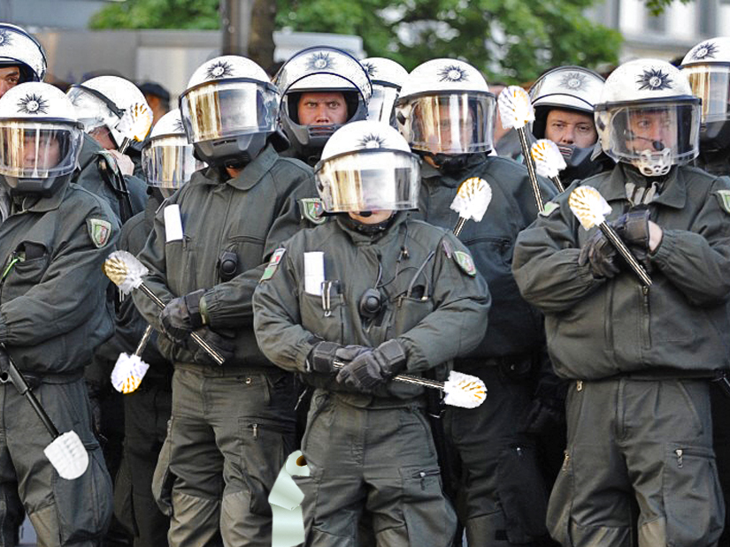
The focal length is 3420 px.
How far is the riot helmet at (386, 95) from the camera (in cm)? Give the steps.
Edge pixels: (384, 57), (384, 123)
Actual span: about 31.9 cm
Span in the image = 123 - 57 = 66 px
Distance from the camera = focal length * actual span / span in the image = 3420 * 31.9 / 66 = 1653.0 cm
